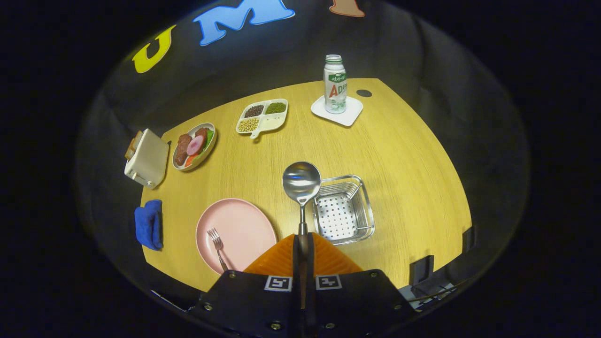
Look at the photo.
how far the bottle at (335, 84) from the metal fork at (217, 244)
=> 19.5 inches
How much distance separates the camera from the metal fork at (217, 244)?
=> 9.9 inches
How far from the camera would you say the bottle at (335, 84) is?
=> 12.3 inches
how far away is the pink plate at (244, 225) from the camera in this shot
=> 10.7 inches
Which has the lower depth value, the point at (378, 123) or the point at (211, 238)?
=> the point at (211, 238)
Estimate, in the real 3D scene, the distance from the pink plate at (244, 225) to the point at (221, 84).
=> 23.0 inches
